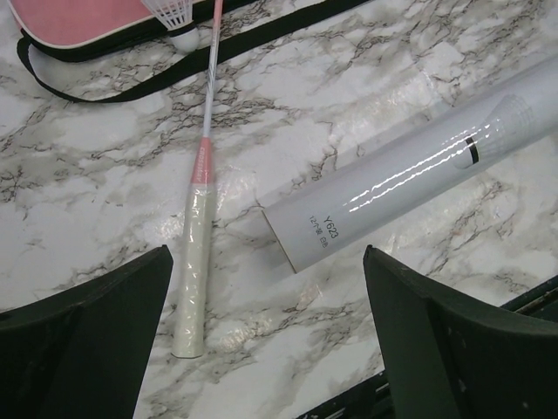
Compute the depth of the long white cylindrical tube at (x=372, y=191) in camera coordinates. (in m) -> 0.284 meters.
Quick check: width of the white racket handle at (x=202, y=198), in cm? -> 2.4 centimeters.
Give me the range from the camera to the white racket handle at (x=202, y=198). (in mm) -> 317 millimeters.
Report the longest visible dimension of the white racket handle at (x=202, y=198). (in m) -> 0.160 meters.
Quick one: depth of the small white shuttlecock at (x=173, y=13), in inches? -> 12.0 inches.
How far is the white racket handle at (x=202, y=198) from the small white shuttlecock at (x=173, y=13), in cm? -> 16.9 centimeters.
